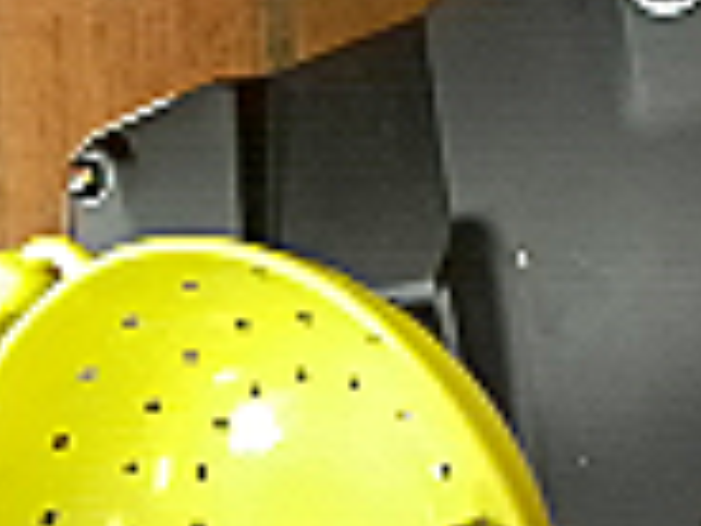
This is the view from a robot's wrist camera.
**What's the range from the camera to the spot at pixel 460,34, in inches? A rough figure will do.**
19 in.

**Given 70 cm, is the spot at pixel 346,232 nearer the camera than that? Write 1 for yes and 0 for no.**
1

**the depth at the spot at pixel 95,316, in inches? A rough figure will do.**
6 in.

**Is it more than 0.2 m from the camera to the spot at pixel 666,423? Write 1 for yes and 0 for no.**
1

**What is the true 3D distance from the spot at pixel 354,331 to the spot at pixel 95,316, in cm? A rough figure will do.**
5 cm.

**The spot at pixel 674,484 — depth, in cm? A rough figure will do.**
38 cm.

